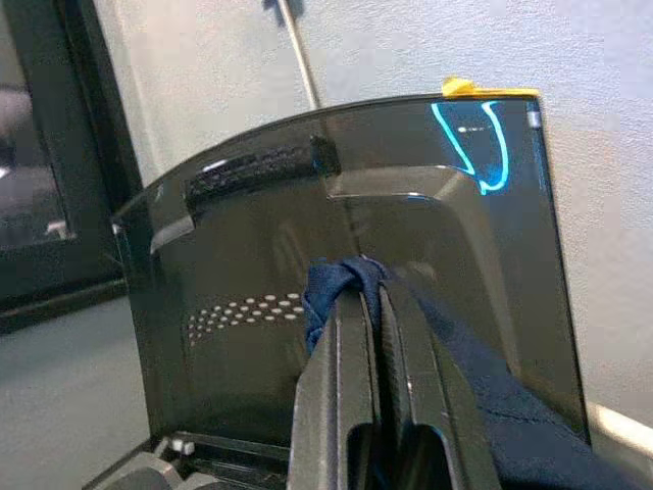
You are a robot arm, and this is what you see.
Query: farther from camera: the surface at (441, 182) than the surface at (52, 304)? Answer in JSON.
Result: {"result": false}
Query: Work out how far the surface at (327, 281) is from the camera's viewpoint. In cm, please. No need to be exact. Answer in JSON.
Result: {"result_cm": 10}
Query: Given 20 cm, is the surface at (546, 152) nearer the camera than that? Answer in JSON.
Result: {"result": false}
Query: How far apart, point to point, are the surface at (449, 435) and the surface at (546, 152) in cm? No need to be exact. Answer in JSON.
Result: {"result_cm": 22}
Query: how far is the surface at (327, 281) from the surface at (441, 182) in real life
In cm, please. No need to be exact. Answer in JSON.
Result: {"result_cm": 19}
